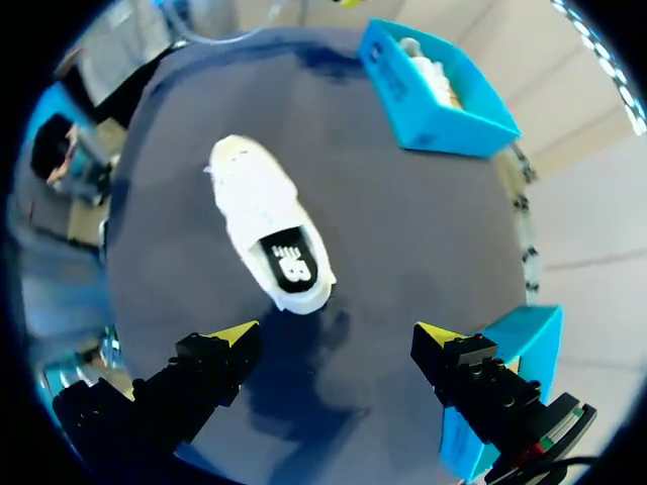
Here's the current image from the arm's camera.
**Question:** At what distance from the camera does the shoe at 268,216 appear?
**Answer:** Approximately 203 mm

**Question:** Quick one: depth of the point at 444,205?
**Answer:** Approximately 381 mm

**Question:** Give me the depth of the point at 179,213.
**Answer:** Approximately 285 mm

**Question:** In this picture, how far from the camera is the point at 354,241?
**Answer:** Approximately 335 mm

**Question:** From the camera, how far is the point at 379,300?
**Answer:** Approximately 329 mm

